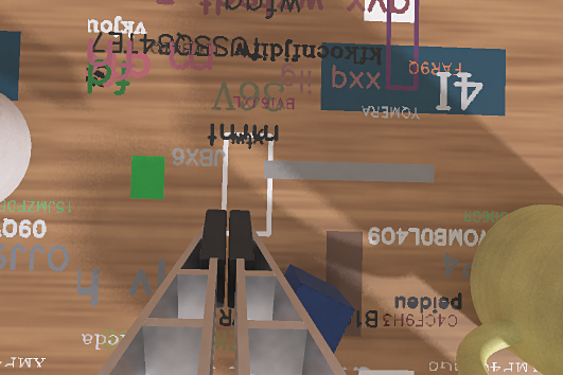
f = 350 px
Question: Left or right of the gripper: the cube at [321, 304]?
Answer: right

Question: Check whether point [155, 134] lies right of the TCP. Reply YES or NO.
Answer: NO

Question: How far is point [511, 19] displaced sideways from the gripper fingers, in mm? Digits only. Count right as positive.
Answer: 144

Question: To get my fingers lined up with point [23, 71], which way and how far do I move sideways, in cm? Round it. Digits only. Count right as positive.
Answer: -10

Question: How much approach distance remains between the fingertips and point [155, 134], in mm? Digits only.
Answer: 56

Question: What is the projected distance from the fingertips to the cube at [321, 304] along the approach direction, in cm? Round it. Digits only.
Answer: 1

